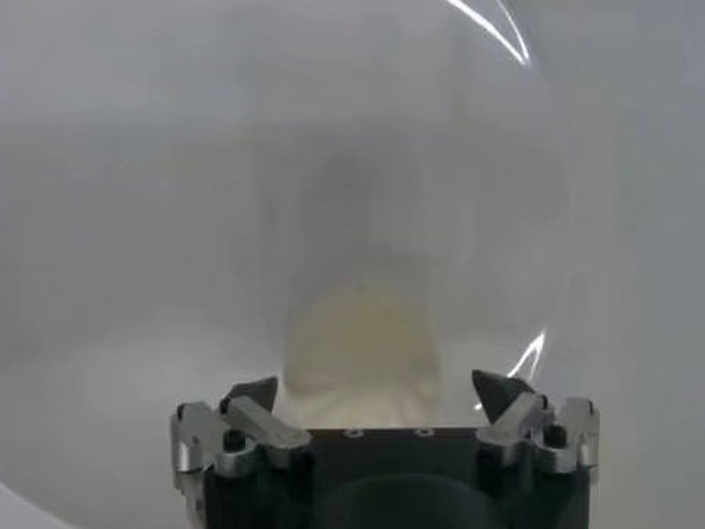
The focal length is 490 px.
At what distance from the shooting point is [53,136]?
0.675ft

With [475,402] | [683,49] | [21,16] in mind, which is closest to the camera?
[21,16]

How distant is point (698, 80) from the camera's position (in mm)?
313

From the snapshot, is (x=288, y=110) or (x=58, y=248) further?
(x=288, y=110)

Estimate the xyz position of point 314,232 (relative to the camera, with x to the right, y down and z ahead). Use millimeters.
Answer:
(-19, -16, 242)

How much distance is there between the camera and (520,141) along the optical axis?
264 mm

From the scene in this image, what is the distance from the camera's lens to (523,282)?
0.890 feet

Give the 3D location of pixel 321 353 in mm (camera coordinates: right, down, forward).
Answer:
(-15, 44, 240)

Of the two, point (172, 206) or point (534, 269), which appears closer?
point (172, 206)

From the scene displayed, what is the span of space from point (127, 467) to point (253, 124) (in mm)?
166

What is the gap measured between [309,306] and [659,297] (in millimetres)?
229

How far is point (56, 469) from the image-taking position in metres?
0.205

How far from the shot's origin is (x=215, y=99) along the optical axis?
22.7 centimetres

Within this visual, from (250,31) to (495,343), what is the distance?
0.202 metres

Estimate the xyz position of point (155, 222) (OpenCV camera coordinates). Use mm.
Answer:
(-88, -19, 218)

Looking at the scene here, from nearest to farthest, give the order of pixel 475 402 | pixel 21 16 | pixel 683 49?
1. pixel 21 16
2. pixel 475 402
3. pixel 683 49

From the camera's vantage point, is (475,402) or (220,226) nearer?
(220,226)

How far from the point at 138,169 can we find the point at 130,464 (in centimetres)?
13.1

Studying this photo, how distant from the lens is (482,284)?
26.6cm

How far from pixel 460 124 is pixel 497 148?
2.4 centimetres

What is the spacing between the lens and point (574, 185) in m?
0.286

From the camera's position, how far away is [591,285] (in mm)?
292

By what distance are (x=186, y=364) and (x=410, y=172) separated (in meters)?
0.145
